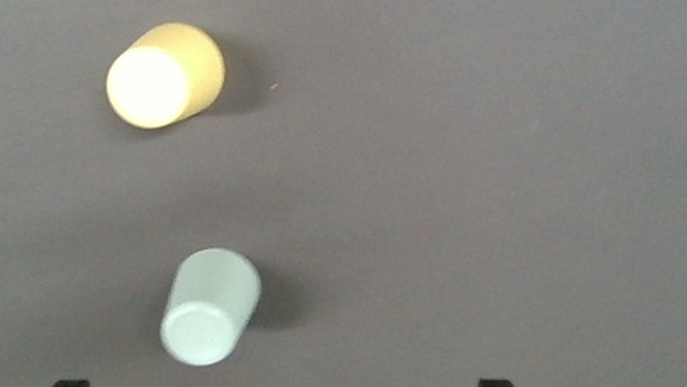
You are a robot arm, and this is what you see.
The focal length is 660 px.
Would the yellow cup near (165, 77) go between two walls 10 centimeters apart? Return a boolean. True
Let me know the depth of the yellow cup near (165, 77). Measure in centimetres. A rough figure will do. 45
